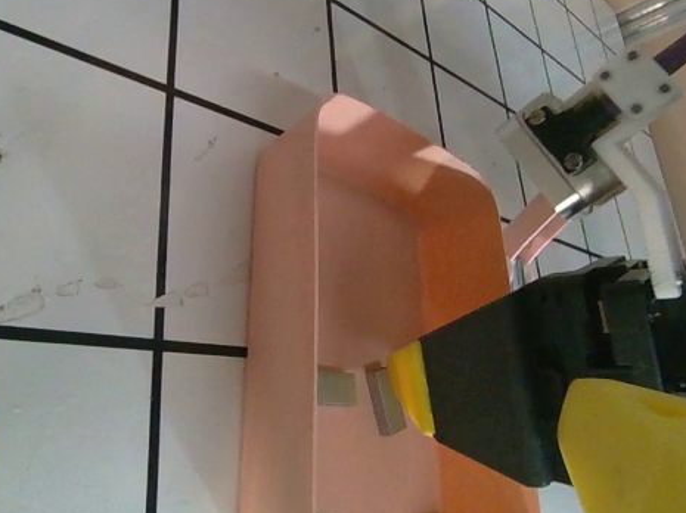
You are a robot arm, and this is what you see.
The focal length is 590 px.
Measure the gap from the fingertips to the pink tray at column 379, row 241. In inches, please. Roughly is fine. 8 in.
